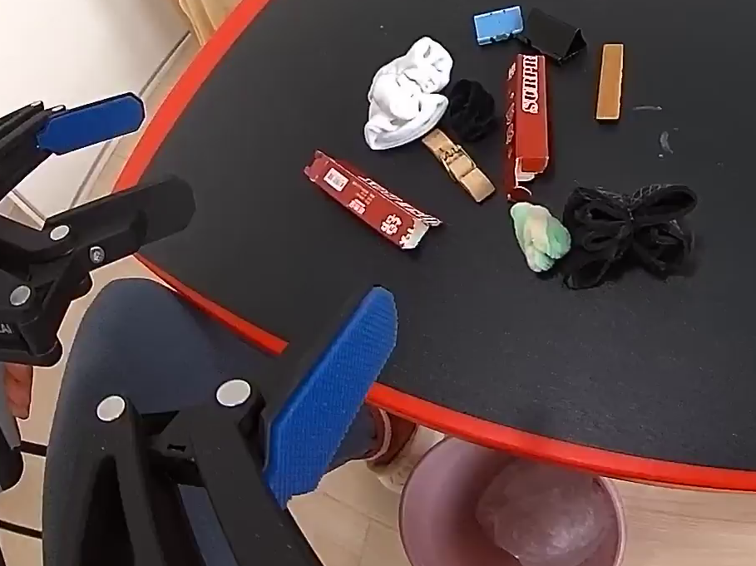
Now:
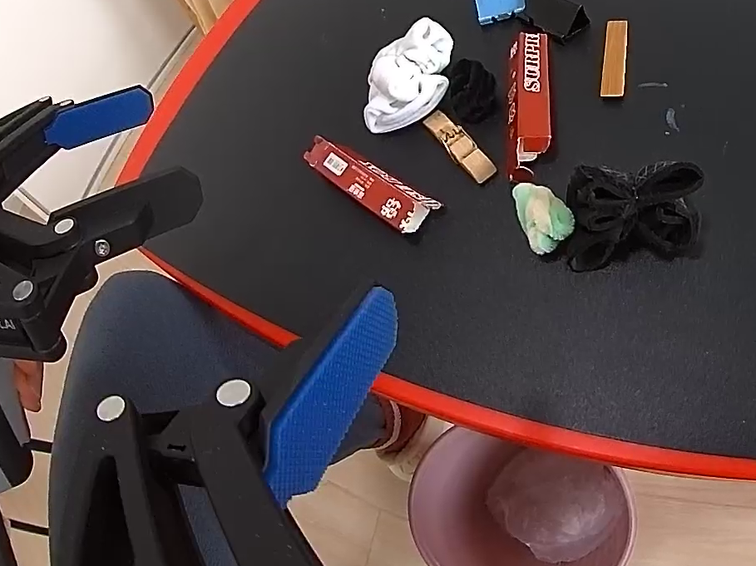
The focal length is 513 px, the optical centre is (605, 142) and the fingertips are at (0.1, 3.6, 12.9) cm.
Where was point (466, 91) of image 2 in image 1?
[466, 110]
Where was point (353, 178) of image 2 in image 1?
[353, 194]
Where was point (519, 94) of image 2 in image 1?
[517, 115]
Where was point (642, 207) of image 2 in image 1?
[637, 228]
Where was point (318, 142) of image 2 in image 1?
[319, 157]
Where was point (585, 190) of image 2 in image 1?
[582, 211]
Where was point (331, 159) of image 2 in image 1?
[331, 175]
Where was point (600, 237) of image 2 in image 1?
[595, 256]
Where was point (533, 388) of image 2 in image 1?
[530, 400]
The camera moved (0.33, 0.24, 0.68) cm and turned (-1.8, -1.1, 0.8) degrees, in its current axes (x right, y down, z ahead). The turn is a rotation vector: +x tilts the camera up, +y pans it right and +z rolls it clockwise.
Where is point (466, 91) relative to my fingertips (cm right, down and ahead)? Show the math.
In image 1: (466, 110)
Lens distortion: small
Without the rotation = (466, 110) rotated by (1.8, 1.1, -0.8) degrees = (476, 96)
Disparity in x = 476 - 466 = 10 px
Pixels from centre = 476 - 605 = -129 px
Depth = (focal length * move right - pixels from centre * move ahead) / disparity = (513 * 0.33 - (-129) * 0.68) / 10 = (169.29 - (-87.72)) / 10 = 257.01 / 10 = 25.7 cm
Right of the camera ≈ -7.2 cm
Down from the camera ≈ -2.7 cm
From the fingertips = (right, down, depth) - fingertips = (-7.2, -2.7, 25.7) - (0.1, 3.6, 12.9) = (-7.3, -6.3, 12.8) cm
Between the fingers? no
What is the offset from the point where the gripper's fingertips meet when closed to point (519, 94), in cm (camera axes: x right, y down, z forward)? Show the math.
In image 1: (517, 115)
Lens distortion: small
Without the rotation = (517, 115) rotated by (1.8, 1.1, -0.8) degrees = (526, 100)
Disparity in x = 526 - 519 = 7 px, too small to triangulate
Estimated depth ≈ 26.1 cm
Right of the camera = (x - centre x) * depth / focal length = (519 - 605) * 26.1 / 513 = -4.4 cm
Down from the camera = (y - centre y) * depth / focal length = (94 - 142) * 26.1 / 513 = -2.4 cm
From the fingertips = (right, down, depth) - fingertips = (-4.4, -2.4, 26.1) - (0.1, 3.6, 12.9) = (-4.5, -6.0, 13.2) cm
Between the fingers? no
